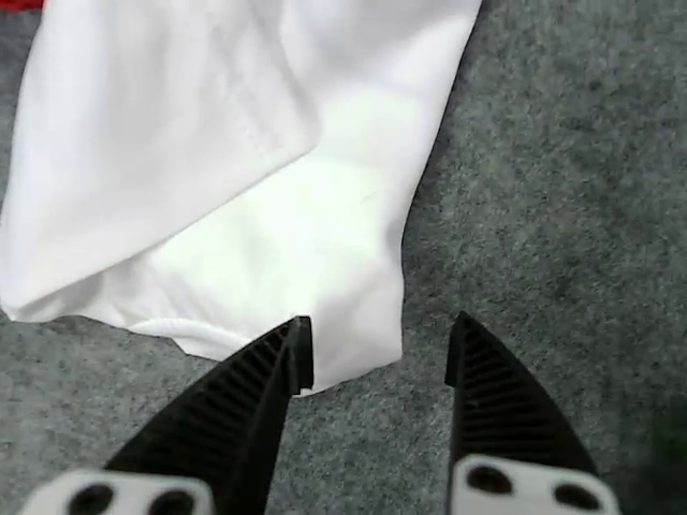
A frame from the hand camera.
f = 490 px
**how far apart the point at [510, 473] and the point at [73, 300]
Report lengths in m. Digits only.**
0.141

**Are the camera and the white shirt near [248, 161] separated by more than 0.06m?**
yes

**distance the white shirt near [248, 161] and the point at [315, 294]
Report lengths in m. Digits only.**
0.046

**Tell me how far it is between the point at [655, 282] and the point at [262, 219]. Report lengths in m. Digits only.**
0.141

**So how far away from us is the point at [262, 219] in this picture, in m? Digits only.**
0.155

